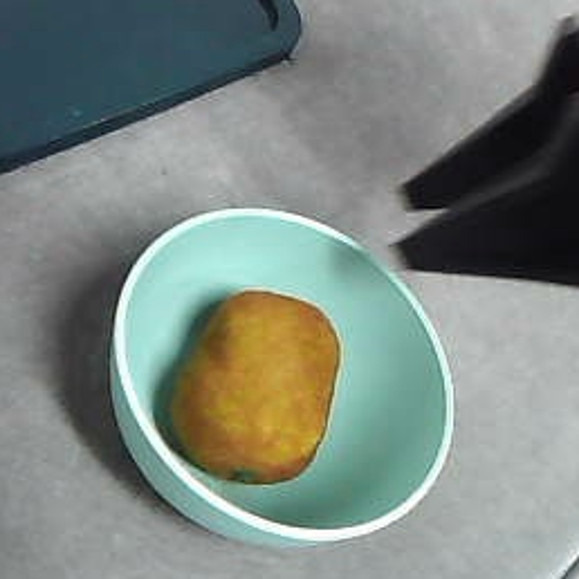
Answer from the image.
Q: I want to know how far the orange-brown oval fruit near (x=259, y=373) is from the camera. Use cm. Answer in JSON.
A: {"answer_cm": 33.6}
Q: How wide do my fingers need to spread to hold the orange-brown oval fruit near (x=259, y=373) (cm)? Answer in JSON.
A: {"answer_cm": 5.2}
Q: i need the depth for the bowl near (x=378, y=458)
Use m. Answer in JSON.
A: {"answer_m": 0.358}
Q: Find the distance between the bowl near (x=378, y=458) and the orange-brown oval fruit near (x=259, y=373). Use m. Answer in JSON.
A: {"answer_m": 0.055}
